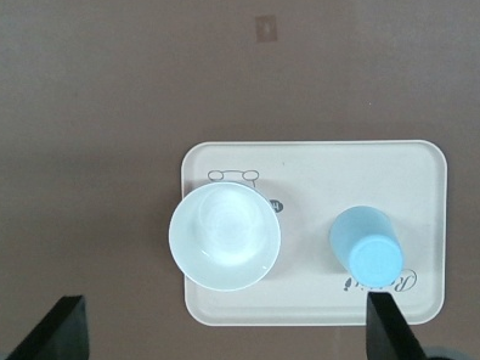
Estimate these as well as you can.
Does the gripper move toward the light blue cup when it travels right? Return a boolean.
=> true
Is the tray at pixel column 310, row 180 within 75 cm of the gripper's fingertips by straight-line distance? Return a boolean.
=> true
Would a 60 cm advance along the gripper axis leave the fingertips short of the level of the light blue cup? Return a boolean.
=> false
